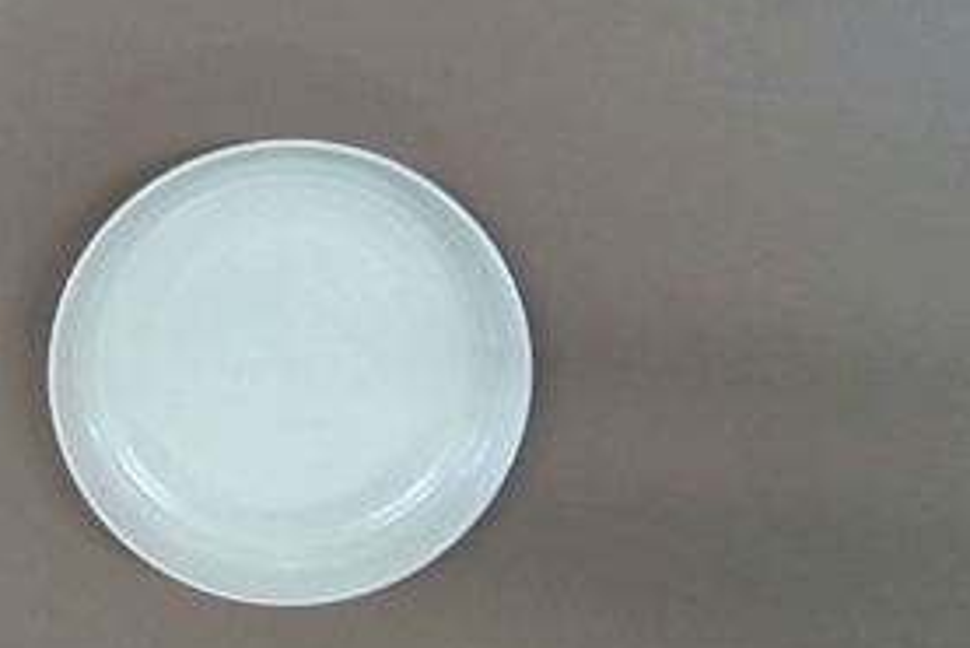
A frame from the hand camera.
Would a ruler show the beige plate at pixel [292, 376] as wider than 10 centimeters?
Yes.
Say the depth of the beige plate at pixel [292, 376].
57.5 centimeters.
